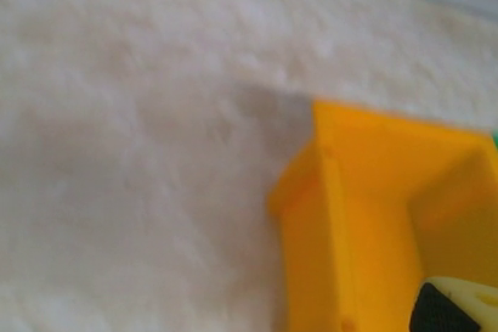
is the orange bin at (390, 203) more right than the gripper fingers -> yes
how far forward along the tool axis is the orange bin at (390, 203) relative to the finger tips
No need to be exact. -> 21 cm or so.
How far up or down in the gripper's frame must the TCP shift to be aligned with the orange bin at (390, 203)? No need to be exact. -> You'd move 13 cm down.
